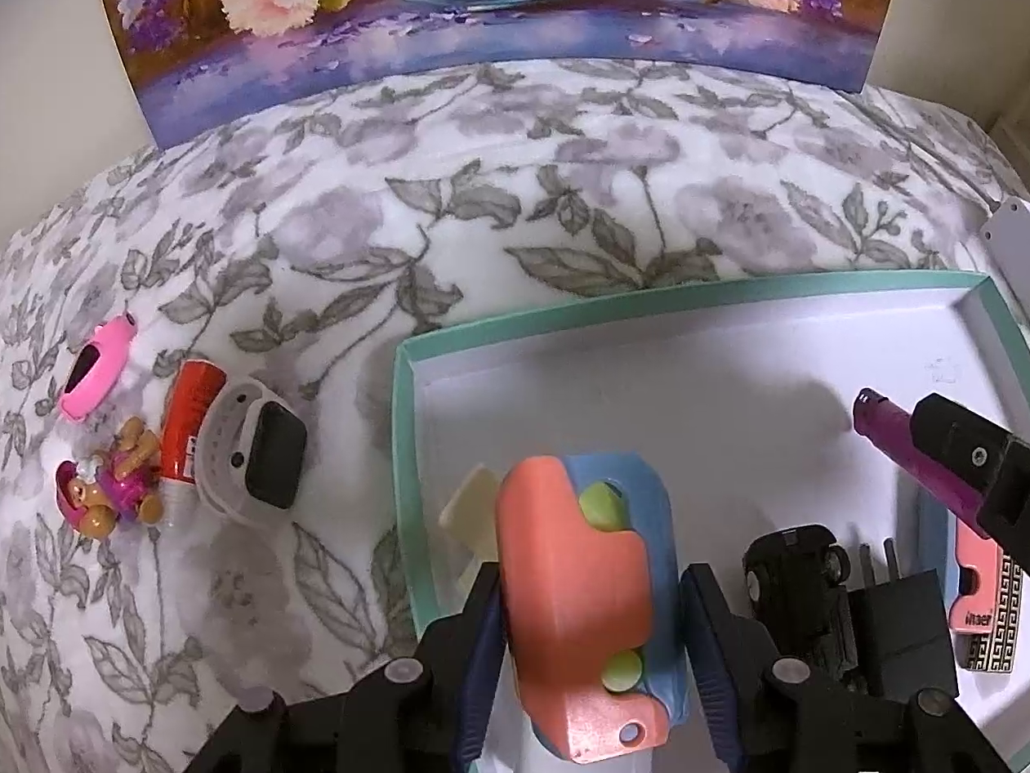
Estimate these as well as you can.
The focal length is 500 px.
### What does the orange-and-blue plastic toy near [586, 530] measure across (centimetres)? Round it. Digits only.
4

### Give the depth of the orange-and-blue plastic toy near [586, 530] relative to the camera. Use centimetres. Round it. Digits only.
10

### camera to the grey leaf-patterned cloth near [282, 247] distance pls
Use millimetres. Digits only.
199

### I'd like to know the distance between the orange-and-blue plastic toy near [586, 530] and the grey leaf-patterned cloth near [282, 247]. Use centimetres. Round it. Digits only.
21

